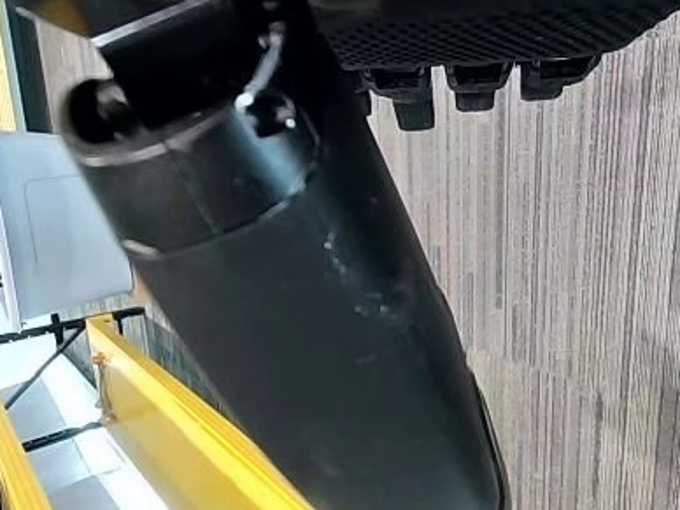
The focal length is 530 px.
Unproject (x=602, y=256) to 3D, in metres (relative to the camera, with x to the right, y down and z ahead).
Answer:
(0.363, 0.002, 0.690)

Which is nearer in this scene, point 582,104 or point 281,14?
point 281,14

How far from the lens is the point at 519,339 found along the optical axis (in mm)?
831

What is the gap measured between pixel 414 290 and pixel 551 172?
2.439 feet

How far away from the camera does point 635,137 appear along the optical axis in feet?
2.064

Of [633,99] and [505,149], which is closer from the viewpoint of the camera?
[633,99]

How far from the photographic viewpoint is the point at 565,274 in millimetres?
744

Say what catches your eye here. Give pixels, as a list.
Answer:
- box [39, 223]

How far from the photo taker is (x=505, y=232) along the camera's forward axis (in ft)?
2.721

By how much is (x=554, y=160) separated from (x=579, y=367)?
0.309 metres

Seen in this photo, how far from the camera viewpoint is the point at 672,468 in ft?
2.112

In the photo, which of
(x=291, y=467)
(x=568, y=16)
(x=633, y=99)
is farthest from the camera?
(x=633, y=99)

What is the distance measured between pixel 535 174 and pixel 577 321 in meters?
0.230

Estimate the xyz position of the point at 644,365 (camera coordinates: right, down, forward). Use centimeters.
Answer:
(40.5, 14.8, 65.7)

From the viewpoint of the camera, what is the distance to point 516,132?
0.788m

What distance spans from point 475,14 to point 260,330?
4.7 cm

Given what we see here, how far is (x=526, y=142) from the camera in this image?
0.774 m

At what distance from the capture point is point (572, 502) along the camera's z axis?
30.95 inches
